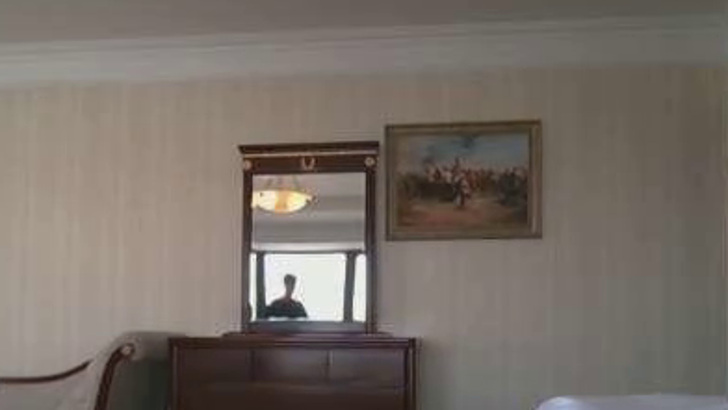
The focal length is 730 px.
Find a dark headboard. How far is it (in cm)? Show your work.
Pixel: (346, 388)
Edges: (171, 389), (415, 389)
Size in the image = 415 − 171 = 244 px
True size ≈ 113.1 cm
Depth = focal length × true size ÷ size in the image = 730 × 113.1 ÷ 244 = 338.4 cm
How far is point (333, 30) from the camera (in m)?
3.804
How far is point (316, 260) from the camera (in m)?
3.804
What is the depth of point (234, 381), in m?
3.380
